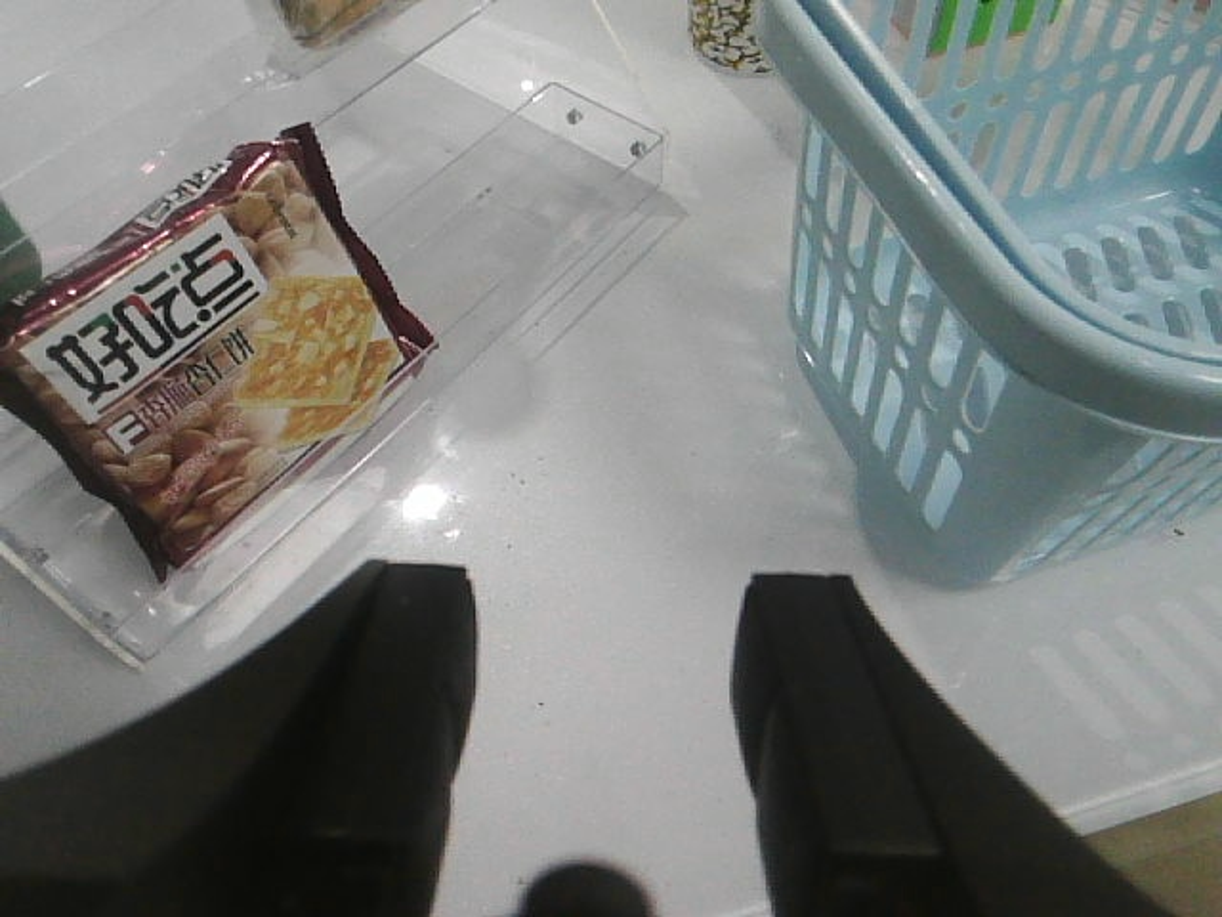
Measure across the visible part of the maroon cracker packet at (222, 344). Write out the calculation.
Physical size ≈ 13.6 cm
Endpoints: (63, 456), (365, 246)
Apparent size = √((365 − 63)² + (456 − 246)²) = 368 px
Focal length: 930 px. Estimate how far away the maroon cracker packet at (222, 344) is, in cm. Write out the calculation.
Depth = focal length × physical size / apparent size = 930 × 13.6 / 368 = 34.4 cm
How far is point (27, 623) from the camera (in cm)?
37.7
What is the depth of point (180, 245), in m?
0.324
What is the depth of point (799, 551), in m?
0.391
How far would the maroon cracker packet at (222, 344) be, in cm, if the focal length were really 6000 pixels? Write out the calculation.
Depth = focal length × physical size / apparent size = 6000 × 13.6 / 368 = 221.7 cm
